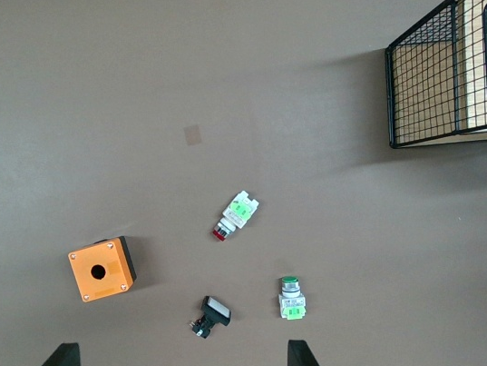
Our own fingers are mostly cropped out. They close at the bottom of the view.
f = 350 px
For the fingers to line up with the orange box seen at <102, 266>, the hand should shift 0.148m to the left.
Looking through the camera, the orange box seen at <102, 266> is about 0.520m away.
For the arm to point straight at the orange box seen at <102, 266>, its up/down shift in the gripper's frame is 0.043m down.
